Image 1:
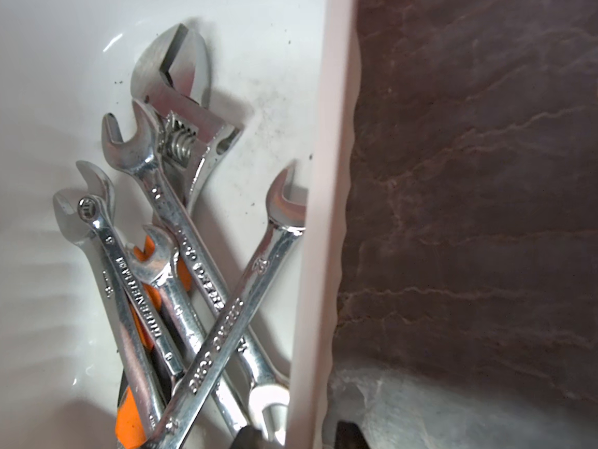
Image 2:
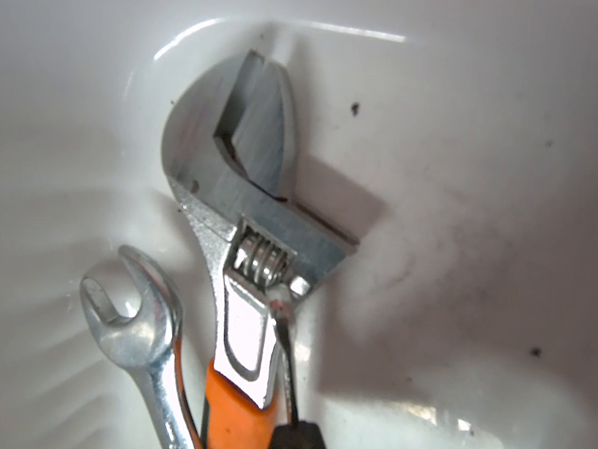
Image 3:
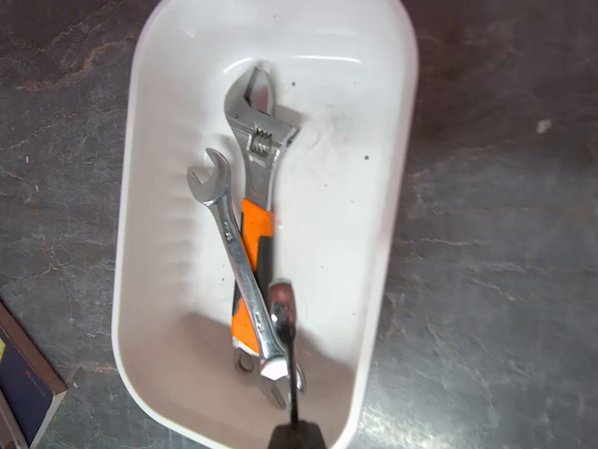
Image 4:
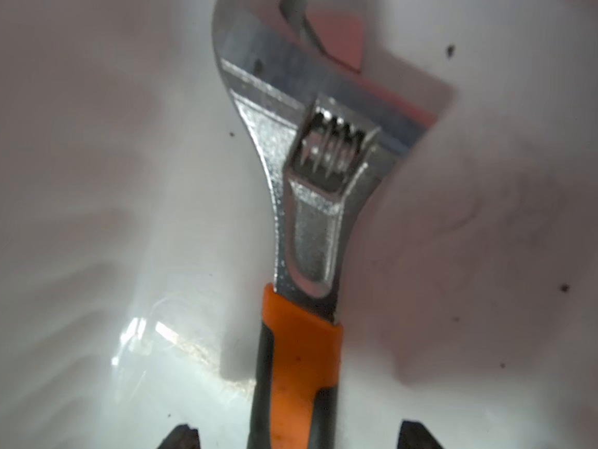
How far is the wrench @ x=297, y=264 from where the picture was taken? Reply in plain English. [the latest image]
Its depth is about 3.8 inches.
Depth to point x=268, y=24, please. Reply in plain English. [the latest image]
It's about 3.4 inches away.
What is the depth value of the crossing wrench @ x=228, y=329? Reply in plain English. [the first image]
5.5 inches from the camera.
